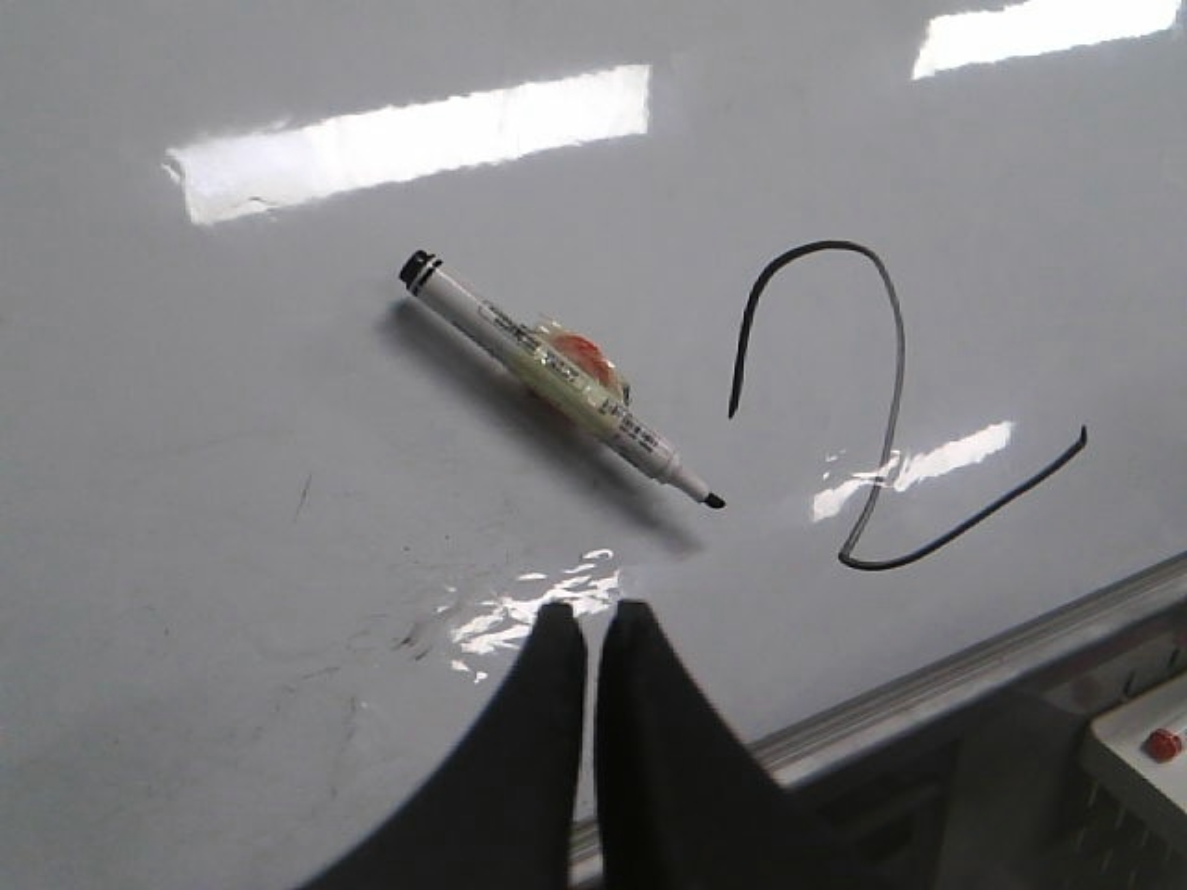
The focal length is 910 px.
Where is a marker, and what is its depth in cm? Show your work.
Pixel: (549, 375)
Edge pixels: (406, 262), (721, 507)
Span in pixels = sqrt((721 - 406)**2 + (507 - 262)**2) = 399 px
True span ~ 13.7 cm
Distance from the camera = focal length * true span / span in pixels = 910 * 13.7 / 399 = 31.2 cm
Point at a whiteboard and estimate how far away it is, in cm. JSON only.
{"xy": [290, 520], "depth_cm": 28.8}
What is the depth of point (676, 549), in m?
0.331
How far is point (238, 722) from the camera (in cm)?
27.0
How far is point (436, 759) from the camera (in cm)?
28.5
